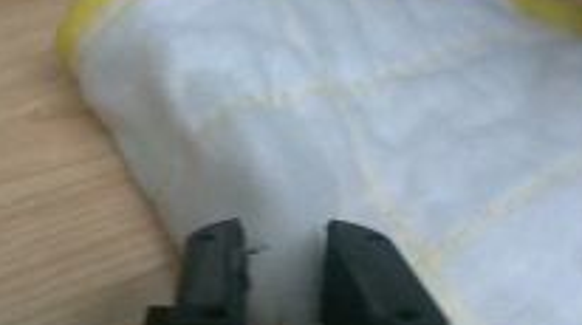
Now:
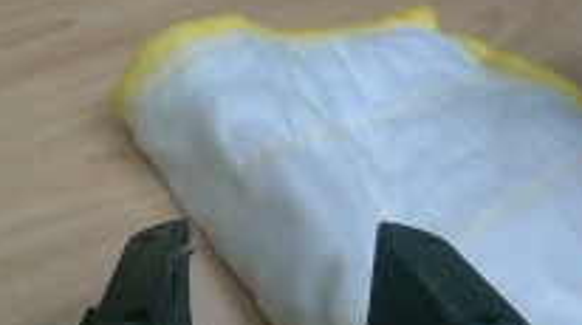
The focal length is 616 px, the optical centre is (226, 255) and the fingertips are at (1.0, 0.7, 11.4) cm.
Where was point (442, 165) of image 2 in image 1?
[459, 132]
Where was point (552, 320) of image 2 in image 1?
out of view
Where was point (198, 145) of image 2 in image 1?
[147, 99]
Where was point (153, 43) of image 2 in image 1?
out of view
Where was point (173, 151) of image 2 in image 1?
[120, 106]
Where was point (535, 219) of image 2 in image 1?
[575, 201]
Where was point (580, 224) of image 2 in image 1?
out of view
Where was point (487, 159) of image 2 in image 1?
[518, 126]
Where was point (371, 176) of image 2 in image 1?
[367, 144]
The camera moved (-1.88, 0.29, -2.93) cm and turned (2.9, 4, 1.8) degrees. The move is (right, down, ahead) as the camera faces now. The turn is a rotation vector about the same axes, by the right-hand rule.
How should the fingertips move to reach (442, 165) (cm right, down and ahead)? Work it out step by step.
Match in image 1: (459, 132)
Lens distortion: small
Corrected for the turn = (459, 132) rotated by (-2.9, -4, -1.8) degrees = (406, 160)
Parallax in x = 406 - 442 = -36 px
Pixels from centre = 406 - 226 = 180 px
Depth = (focal length * move right - pixels from centre * move ahead) / parallax = (616 * (-1.88) - 180 * (-2.93)) / (-36) = (-1158.08 - (-527.4)) / (-36) = -630.68 / (-36) = 17.5 cm
Right of the camera = (x - centre x) * depth / focal length = (442 - 226) * 17.5 / 616 = 6.1 cm
Down from the camera = (y - centre y) * depth / focal length = (165 - 255) * 17.5 / 616 = -2.6 cm
Offset = (right, down, depth) - fingertips = (6.1, -2.6, 17.5) - (1.0, 0.7, 11.4) = (5.1, -3.3, 6.1) cm
Between the fingers? no
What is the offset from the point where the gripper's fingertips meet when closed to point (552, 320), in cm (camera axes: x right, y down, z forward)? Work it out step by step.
Match in image 1: out of view, so can't triangulate
Estimated depth: about 15.3 cm
Right of the camera = (x - centre x) * depth / focal length = (552 - 226) * 15.3 / 616 = 8.1 cm
Down from the camera = (y - centre y) * depth / focal length = (320 - 255) * 15.3 / 616 = 1.6 cm
Offset = (right, down, depth) - fingertips = (8.1, 1.6, 15.3) - (1.0, 0.7, 11.4) = (7.1, 0.9, 3.9) cm
Between the fingers? no
